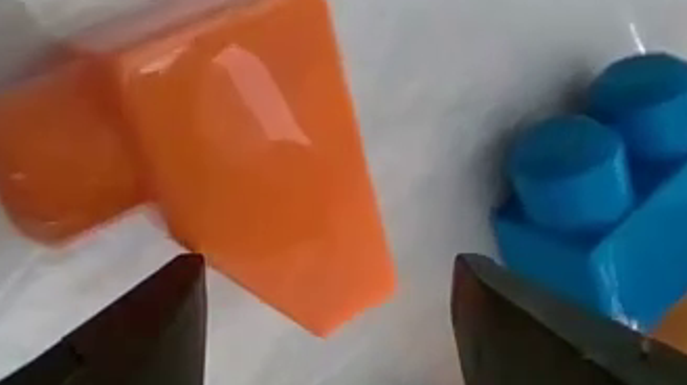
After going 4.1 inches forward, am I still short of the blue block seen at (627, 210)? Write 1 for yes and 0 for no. 0
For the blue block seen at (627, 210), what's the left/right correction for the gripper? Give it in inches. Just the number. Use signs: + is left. -3.1
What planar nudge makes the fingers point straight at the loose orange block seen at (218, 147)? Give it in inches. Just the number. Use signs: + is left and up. [0.6, 0.9]
